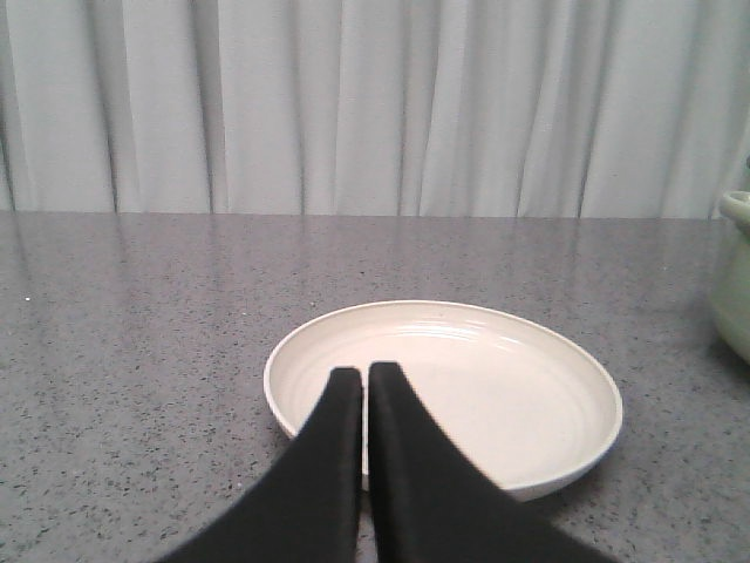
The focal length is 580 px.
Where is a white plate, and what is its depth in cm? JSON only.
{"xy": [530, 407], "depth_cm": 33.9}
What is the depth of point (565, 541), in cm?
6.1
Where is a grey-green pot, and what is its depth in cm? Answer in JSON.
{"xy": [730, 293], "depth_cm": 38.4}
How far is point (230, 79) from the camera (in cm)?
70.9
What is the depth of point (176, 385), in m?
0.37
